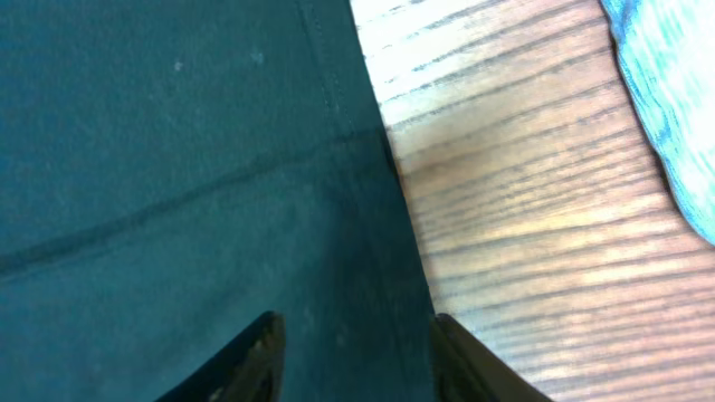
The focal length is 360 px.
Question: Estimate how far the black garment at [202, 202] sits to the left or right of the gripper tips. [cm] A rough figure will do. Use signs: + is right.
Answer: -7

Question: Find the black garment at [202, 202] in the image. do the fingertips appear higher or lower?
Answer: lower

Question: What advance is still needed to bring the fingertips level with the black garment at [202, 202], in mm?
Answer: 68

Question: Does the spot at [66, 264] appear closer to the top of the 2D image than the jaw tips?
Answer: yes

